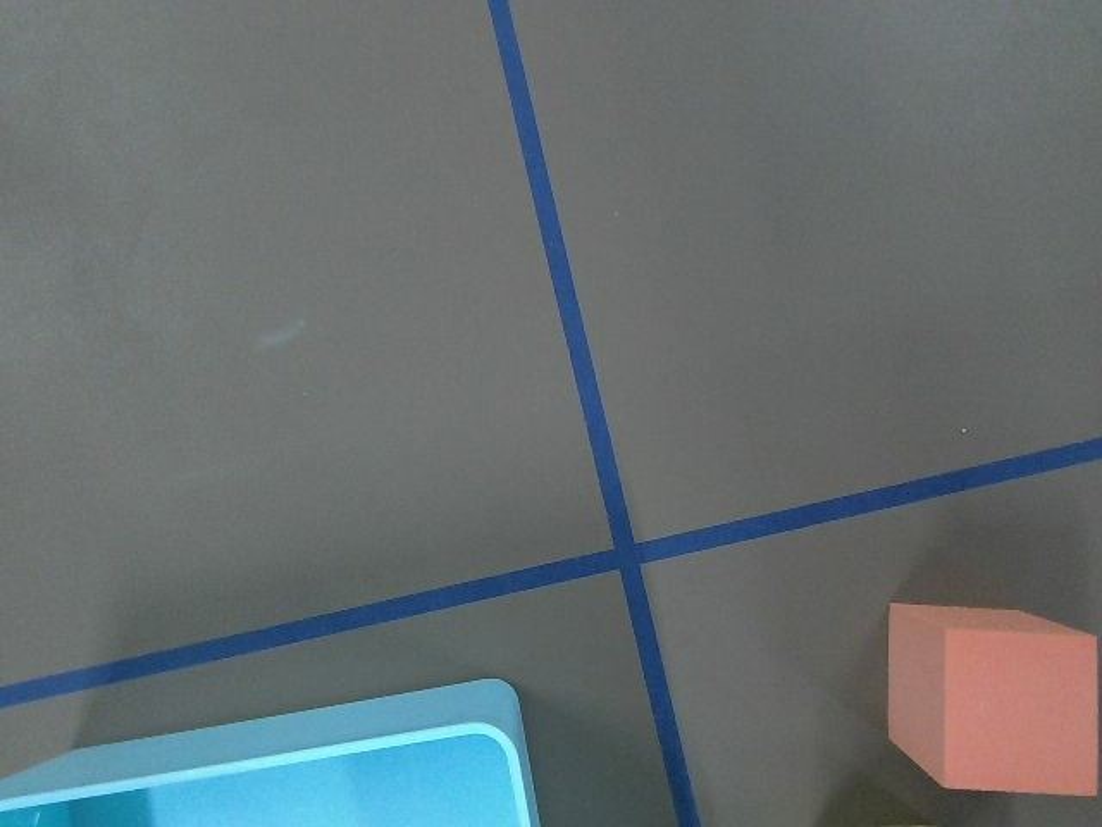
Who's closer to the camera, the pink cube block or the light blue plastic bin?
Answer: pink cube block
